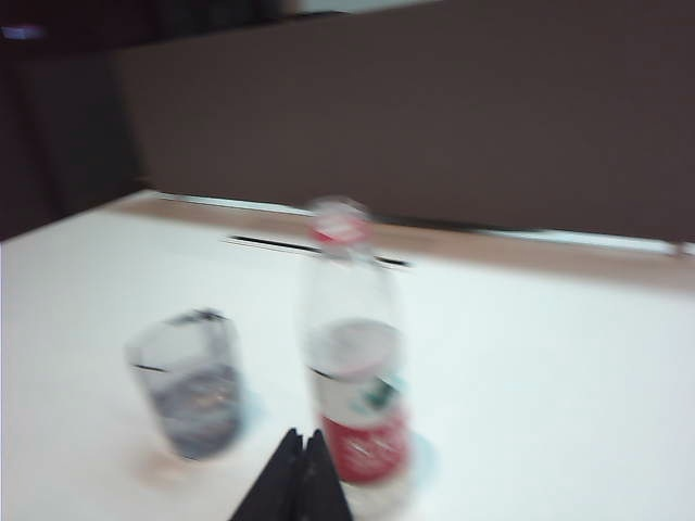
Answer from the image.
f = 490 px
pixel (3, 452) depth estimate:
0.457m
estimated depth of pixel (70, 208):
2.527m
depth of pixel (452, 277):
0.647m
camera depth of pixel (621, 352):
0.470m
